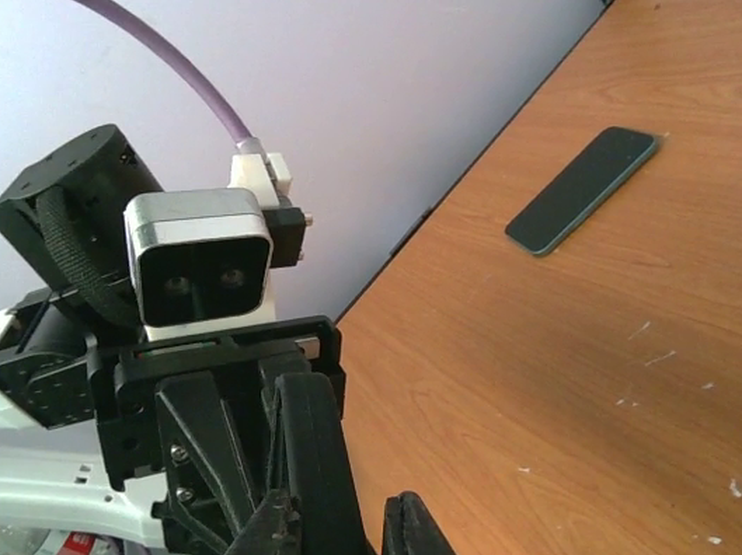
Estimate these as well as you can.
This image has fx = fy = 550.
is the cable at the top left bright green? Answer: no, it's purple
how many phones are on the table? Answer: There is one phone on the table.
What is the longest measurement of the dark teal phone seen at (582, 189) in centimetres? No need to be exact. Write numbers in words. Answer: fifteen centimetres
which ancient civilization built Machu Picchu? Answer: the Inca
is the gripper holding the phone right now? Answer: No, the phone is lying on the table away from the gripper.
